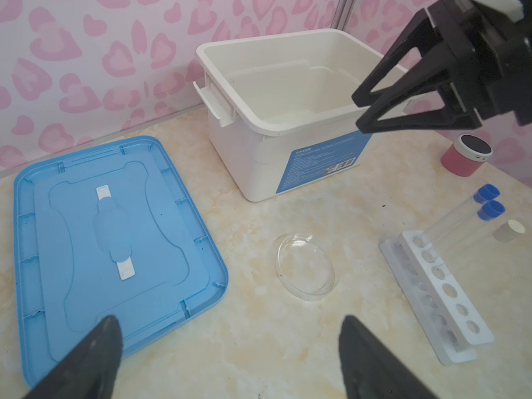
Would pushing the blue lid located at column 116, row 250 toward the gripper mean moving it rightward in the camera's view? yes
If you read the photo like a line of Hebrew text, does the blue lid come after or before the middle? after
